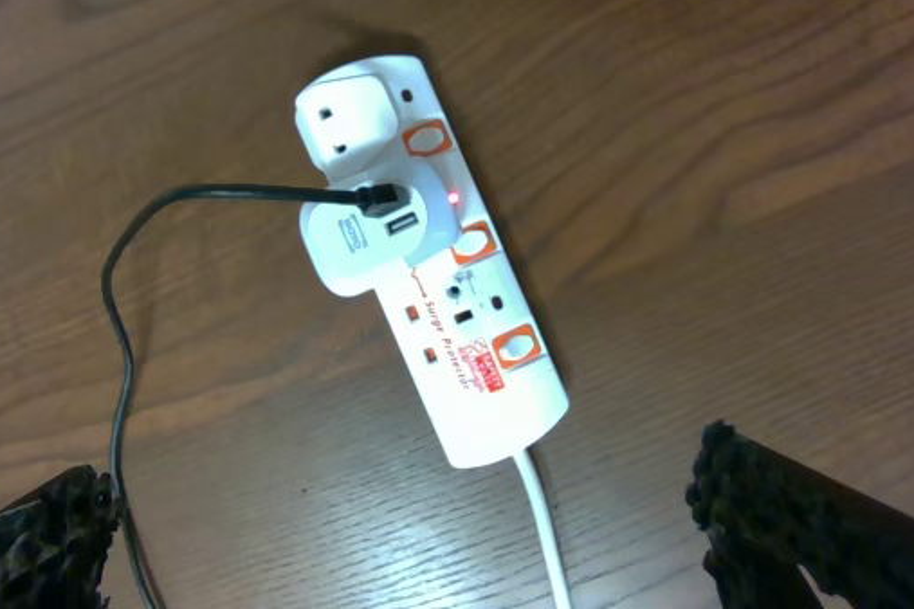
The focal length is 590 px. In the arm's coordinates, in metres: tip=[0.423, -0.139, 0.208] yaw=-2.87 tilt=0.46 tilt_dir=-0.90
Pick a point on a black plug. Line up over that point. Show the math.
Black plug: at (381, 200)
Where the gripper would land: (454, 350)
Offset right in the picture ≈ -0.028 m
Offset up in the picture ≈ 0.067 m
Picture right, in the arm's axes = (cos(yaw), sin(yaw)) = (cos(-2.87), sin(-2.87)) = (-0.963, -0.268)
Picture up, in the arm's axes = (-sin(yaw), cos(yaw)) = (0.268, -0.963)
Move = offset right × picture right + offset up × picture up = -0.028 × (-0.963, -0.268) + 0.067 × (0.268, -0.963) = (0.045, -0.057) m
Goal = tip + move = (0.423, -0.139) + (0.045, -0.057) = (0.468, -0.196) m
Length of the move = √(0.045² + (-0.057)²) = 0.073 m
Lined up already (within 0.02 m)? 0.073 ≥ 0.02, so no
